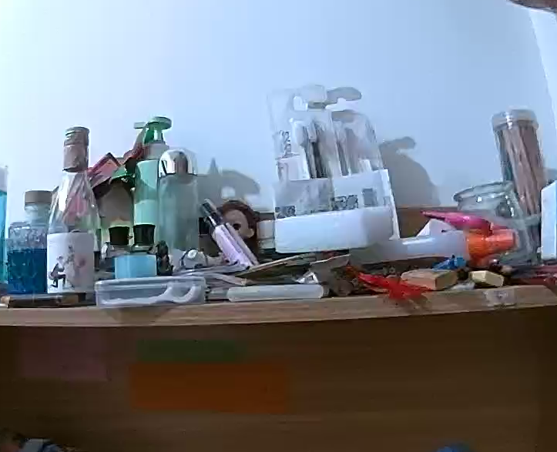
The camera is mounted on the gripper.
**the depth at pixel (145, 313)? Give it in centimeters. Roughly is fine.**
34 centimeters

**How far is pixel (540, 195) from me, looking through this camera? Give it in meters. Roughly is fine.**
0.45 meters

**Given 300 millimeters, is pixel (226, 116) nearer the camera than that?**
No

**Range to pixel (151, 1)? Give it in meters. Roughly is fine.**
0.63 meters

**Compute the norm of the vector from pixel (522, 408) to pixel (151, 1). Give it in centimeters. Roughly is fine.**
74 centimeters

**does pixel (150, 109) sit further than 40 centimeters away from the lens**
Yes

